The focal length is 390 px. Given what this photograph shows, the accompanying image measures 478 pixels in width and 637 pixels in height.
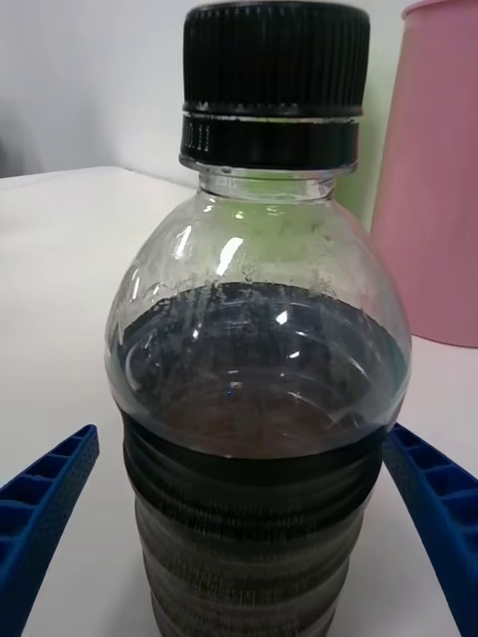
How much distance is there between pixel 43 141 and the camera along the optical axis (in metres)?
1.233

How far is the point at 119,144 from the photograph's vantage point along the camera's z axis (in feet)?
2.930

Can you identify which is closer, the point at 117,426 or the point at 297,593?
the point at 297,593

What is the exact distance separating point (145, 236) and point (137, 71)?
450 mm

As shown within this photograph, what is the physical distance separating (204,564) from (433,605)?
11.8 cm

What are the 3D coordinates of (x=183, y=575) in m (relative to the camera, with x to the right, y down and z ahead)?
(-0.012, 0.062, 0.094)

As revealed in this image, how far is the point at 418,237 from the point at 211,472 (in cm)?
26.8

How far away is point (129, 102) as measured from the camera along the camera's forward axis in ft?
2.645

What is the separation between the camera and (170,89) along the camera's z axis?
0.696 metres

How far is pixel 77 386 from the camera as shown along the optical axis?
25.6 centimetres

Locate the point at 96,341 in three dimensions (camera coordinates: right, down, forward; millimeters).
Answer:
(-107, 16, 301)

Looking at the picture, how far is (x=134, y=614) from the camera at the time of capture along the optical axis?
14.6cm

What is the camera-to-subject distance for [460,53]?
0.744 ft

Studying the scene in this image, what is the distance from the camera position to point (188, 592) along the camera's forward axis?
0.319 feet

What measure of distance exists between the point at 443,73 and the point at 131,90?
0.716 m

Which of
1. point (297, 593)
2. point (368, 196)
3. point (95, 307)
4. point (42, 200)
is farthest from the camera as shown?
point (42, 200)

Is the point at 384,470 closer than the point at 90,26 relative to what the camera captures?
Yes

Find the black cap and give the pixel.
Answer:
(276, 70)
